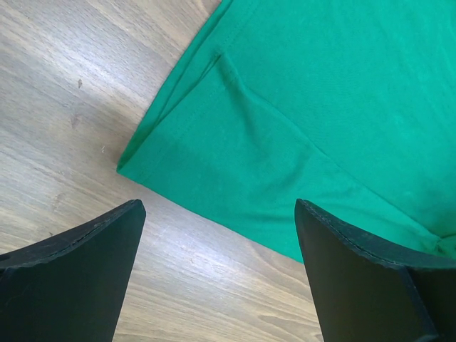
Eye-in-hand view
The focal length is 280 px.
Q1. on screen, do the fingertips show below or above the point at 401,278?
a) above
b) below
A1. a) above

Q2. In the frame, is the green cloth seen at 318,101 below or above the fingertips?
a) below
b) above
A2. b) above

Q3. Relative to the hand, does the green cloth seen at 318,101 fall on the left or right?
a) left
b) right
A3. b) right

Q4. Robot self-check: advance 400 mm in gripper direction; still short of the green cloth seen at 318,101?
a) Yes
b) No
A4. b) No

